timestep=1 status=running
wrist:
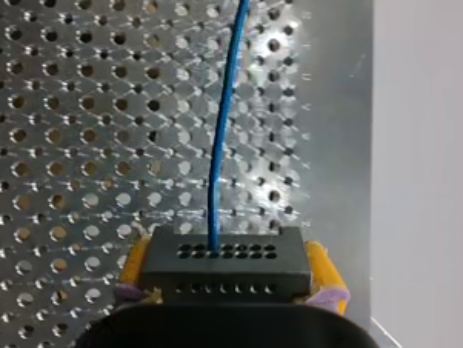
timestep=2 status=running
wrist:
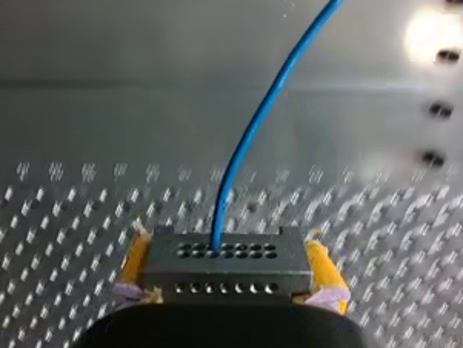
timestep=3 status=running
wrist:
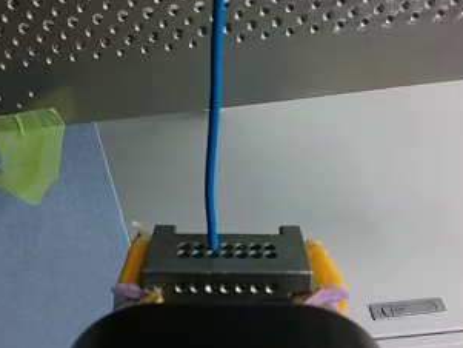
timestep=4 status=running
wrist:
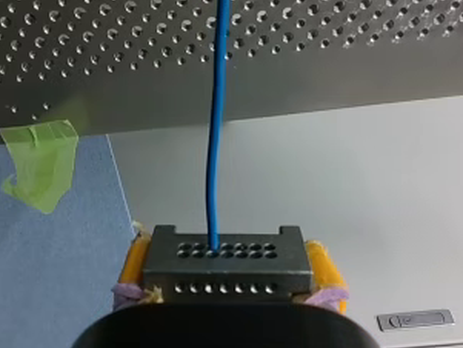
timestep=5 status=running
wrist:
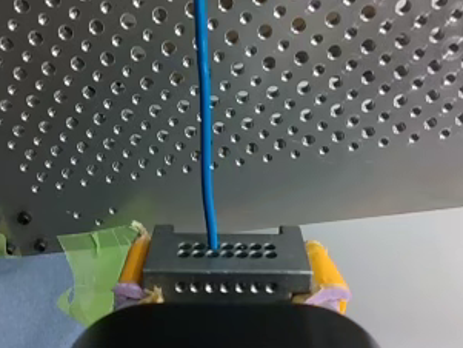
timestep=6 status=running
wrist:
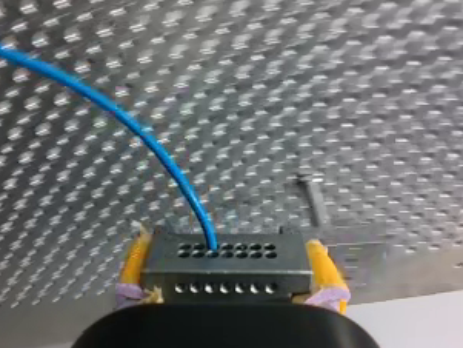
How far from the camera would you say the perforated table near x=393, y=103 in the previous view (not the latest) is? 30.9 cm
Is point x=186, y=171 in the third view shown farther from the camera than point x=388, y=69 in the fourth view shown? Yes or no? yes
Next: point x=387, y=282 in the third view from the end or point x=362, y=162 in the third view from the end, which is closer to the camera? point x=362, y=162 in the third view from the end
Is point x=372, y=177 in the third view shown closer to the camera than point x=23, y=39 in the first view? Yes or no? no
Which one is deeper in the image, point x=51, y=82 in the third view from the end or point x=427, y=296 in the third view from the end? point x=427, y=296 in the third view from the end
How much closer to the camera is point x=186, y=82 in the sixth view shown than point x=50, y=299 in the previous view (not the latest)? 18.0 cm
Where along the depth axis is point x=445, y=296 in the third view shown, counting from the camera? 76.6 cm
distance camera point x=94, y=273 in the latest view 40.5 cm
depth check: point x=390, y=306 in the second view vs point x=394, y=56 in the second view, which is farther point x=390, y=306 in the second view
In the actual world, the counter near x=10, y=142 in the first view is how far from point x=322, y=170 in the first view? 20.1 cm
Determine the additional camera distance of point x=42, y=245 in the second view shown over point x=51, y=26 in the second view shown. 4.6 cm
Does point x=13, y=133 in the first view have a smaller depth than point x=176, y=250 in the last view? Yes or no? no
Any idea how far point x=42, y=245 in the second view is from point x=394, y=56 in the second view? 24.5 cm
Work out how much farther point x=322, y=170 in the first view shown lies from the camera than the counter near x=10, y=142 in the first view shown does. 4.6 cm
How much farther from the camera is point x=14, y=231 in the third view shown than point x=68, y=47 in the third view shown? 18.5 cm
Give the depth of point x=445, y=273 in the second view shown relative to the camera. 30.1 cm
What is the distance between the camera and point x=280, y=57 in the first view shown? 31.1 cm
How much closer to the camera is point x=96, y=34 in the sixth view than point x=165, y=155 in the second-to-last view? 5.2 cm
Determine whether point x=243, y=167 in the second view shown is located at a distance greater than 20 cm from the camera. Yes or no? yes
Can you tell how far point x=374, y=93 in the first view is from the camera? 33.4 cm
